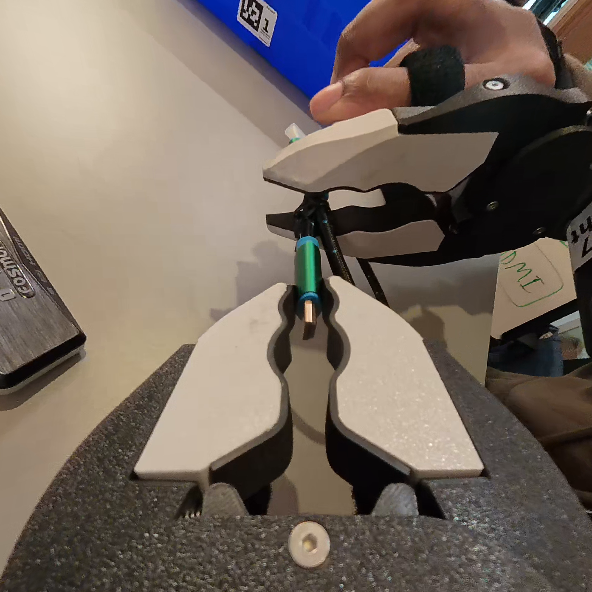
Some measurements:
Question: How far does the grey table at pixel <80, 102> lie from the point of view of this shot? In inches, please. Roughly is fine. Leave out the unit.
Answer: 10

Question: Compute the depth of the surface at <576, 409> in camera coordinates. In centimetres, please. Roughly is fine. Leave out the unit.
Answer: 22

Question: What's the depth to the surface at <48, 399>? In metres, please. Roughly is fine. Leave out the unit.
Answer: 0.16

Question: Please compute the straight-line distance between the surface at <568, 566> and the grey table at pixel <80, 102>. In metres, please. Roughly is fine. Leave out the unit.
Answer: 0.32

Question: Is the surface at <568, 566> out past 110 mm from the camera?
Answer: No

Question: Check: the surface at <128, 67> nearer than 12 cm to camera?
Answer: No

